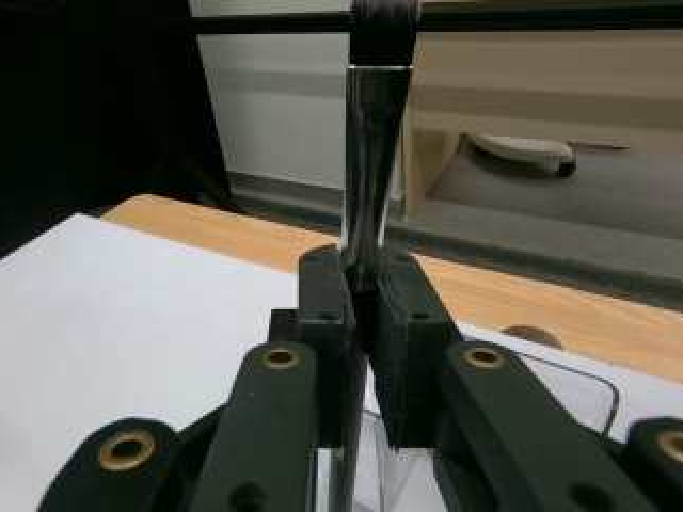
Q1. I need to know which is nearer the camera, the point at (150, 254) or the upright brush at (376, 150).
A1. The upright brush at (376, 150)

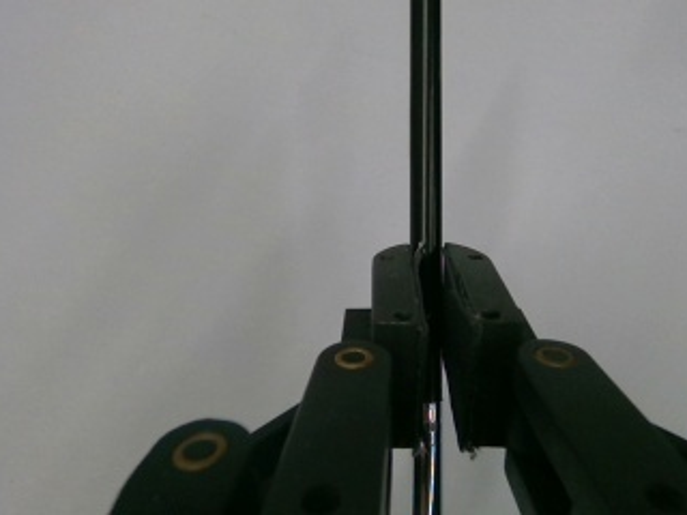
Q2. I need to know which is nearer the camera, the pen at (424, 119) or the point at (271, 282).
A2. The pen at (424, 119)

